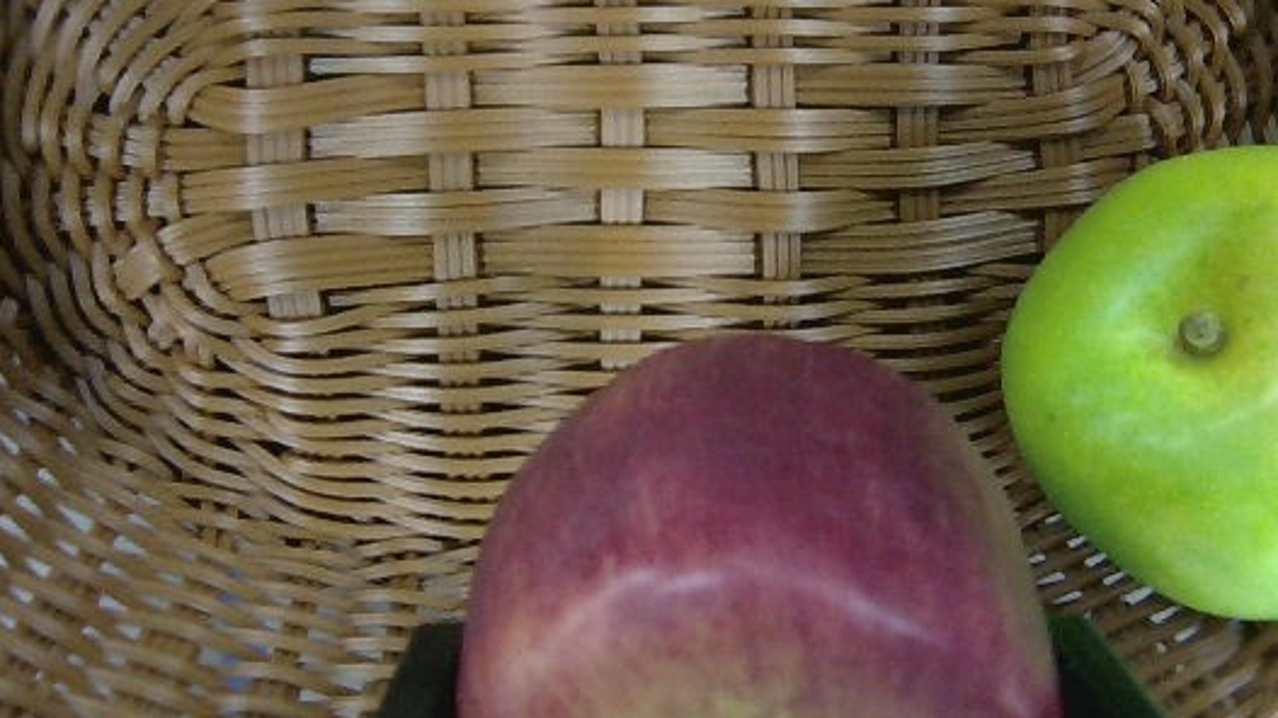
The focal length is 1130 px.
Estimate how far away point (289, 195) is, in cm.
22.5
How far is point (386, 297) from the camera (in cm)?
23.2
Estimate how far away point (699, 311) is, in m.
0.24
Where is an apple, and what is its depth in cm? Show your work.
Position in the image: (1221, 340)
Edges: (1217, 151), (1217, 612)
Apparent span = 612 - 151 = 461 px
True span ~ 8.4 cm
Depth = focal length * true span / apparent span = 1130 * 8.4 / 461 = 20.6 cm
